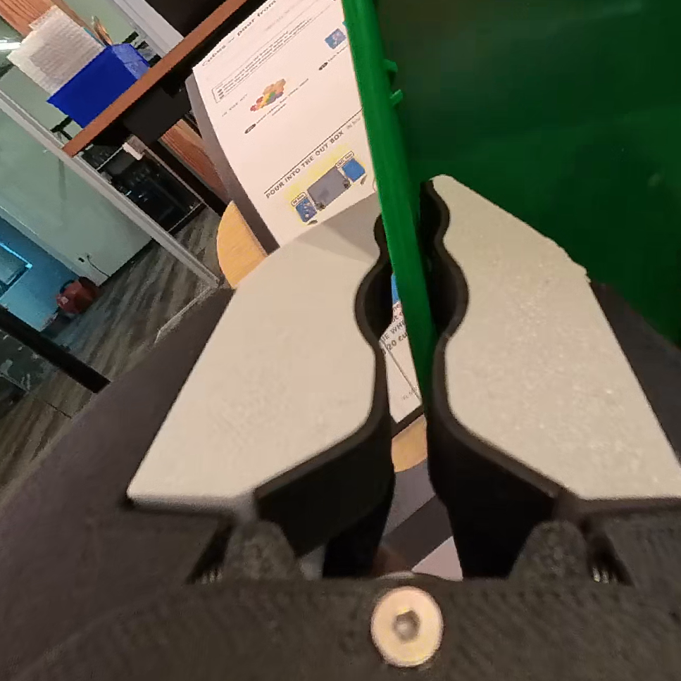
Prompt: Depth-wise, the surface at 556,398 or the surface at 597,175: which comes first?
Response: the surface at 556,398

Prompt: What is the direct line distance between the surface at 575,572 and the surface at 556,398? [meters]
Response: 0.022 meters

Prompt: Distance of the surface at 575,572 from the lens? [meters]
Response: 0.059 meters

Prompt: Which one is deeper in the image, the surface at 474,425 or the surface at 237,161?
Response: the surface at 237,161

